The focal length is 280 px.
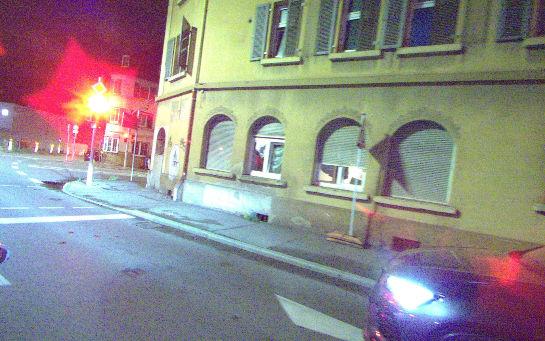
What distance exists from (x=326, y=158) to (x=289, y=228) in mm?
2076

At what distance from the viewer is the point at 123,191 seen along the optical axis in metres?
11.3

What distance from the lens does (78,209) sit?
730cm

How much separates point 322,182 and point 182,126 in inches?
226

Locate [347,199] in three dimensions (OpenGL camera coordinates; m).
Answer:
(1.86, -0.53, -7.13)

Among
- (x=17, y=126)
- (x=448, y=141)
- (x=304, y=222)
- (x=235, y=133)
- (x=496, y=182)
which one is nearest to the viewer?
(x=496, y=182)

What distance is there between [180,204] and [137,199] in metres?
1.64

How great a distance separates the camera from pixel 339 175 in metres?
7.51

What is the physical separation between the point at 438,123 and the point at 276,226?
462cm

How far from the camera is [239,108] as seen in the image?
28.8 feet

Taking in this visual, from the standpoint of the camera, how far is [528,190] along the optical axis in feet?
18.1

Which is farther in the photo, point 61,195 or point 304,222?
point 61,195

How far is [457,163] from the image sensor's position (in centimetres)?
604

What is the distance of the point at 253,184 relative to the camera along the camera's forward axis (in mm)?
8487

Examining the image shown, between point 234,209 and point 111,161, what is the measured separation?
1090 inches

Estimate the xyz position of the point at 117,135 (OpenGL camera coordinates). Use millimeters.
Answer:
(-17176, 4486, -30703)

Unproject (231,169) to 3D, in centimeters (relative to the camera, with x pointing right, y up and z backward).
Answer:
(-138, 28, -905)

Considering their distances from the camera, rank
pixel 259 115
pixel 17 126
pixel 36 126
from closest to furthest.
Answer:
pixel 259 115 → pixel 17 126 → pixel 36 126

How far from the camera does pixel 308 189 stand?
7494 millimetres

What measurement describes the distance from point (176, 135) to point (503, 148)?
995 cm

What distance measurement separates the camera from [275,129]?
8397mm

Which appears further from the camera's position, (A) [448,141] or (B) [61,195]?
(B) [61,195]
